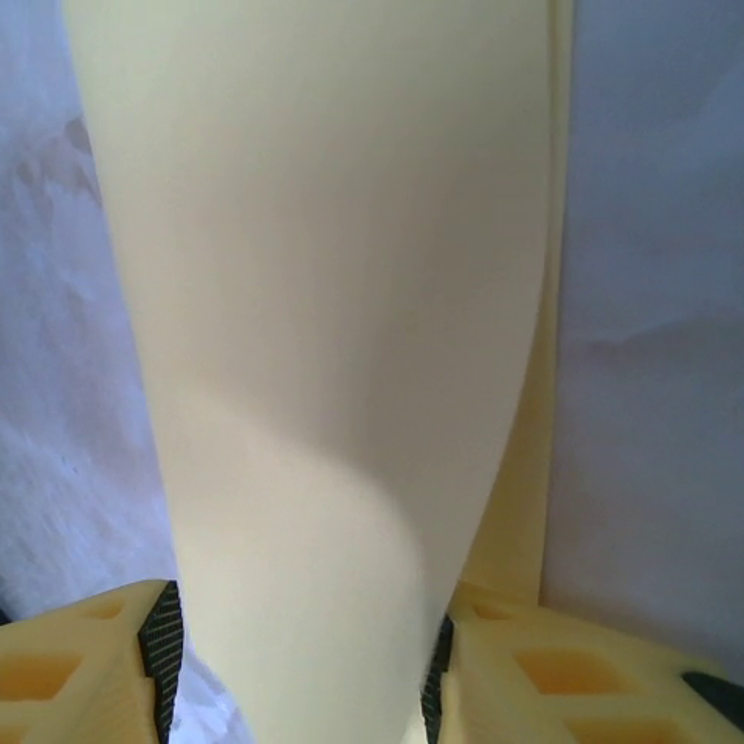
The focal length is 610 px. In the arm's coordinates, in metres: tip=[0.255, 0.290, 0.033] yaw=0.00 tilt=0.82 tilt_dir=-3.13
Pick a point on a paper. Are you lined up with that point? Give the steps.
Paper: at (323, 171)
Spot straight below the gripper: (388, 543)
Gap right in the image: about -0.016 m
Gap up in the image: about 0.061 m
Image right, in the arm's axes = (cos(yaw), sin(yaw)) = (cos(0.00), sin(0.00)) = (1.000, 0.000)
Image up, in the arm's axes = (-sin(yaw), cos(yaw)) = (0.000, 1.000)
Move = gap right * image right + gap up * image up = -0.016 * (1.000, 0.000) + 0.061 * (0.000, 1.000) = (-0.016, 0.061) m
New position = tip + move = (0.255, 0.290) + (-0.016, 0.061) = (0.239, 0.351) m
Distance to move = sqrt((-0.016)^2 + 0.061^2) = 0.063 m
Lined up (within 0.02 m)? 0.063 >= 0.02, so no
